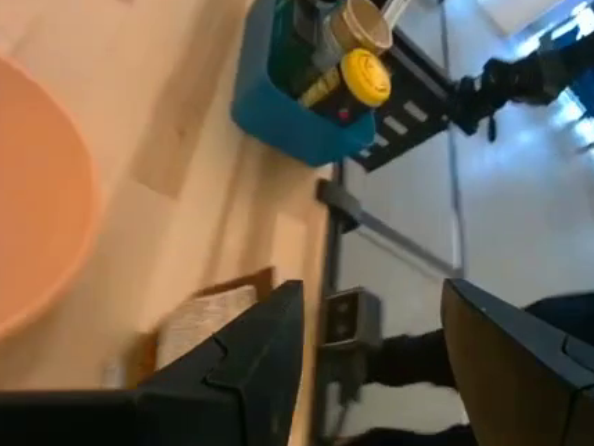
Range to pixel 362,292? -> 35.4 centimeters
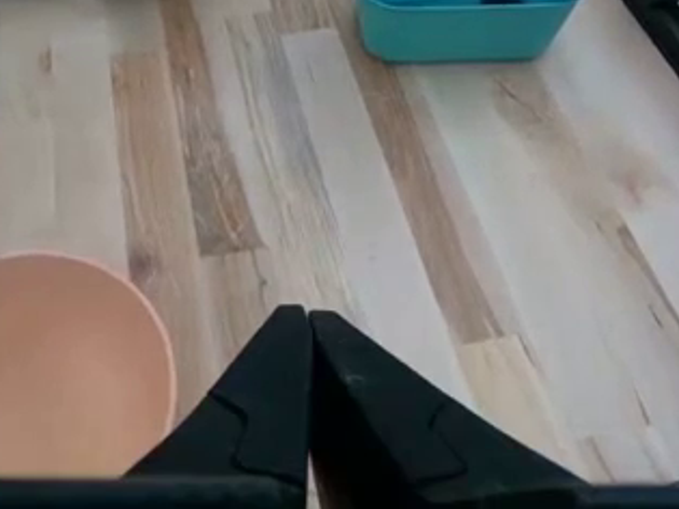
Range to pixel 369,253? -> 43.5 centimeters
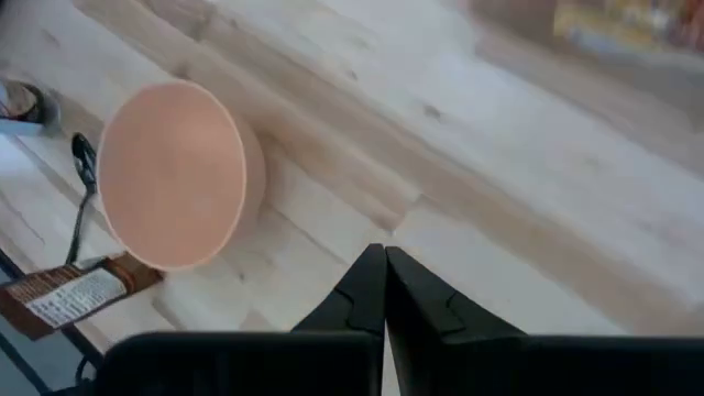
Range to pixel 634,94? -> 24.3 centimeters
